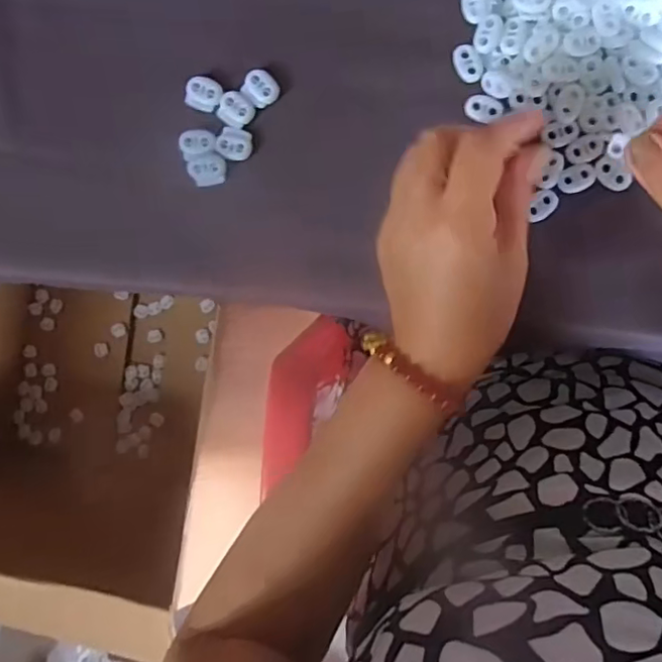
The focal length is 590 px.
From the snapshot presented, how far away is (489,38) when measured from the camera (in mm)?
319

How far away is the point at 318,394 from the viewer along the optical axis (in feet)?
1.407

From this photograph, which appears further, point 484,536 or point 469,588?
point 484,536

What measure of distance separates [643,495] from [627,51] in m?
0.254

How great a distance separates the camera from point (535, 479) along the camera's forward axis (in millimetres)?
343

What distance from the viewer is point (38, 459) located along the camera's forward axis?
1004 mm

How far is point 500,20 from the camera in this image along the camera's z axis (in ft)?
1.035

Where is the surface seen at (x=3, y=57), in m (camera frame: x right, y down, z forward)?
(-0.206, -0.177, 0.386)

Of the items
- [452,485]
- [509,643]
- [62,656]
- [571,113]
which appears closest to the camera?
[509,643]

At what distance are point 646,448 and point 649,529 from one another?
6.8cm

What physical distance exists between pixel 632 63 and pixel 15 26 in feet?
1.253

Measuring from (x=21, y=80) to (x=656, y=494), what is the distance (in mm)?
465

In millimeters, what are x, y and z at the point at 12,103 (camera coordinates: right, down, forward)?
(-202, -149, 393)

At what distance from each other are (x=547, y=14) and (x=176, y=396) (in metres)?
0.809

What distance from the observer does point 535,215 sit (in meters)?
0.333

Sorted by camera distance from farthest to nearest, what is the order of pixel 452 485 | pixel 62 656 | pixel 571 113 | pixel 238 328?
pixel 62 656, pixel 238 328, pixel 452 485, pixel 571 113

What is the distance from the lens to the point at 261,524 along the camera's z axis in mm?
350

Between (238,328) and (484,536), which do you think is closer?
(484,536)

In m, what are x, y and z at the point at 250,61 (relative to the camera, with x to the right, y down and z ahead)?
(-0.049, -0.170, 0.360)

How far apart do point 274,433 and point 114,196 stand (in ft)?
0.629

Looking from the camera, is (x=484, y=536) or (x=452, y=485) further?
(x=452, y=485)

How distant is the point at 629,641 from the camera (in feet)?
0.725

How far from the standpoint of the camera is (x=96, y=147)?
0.396 m
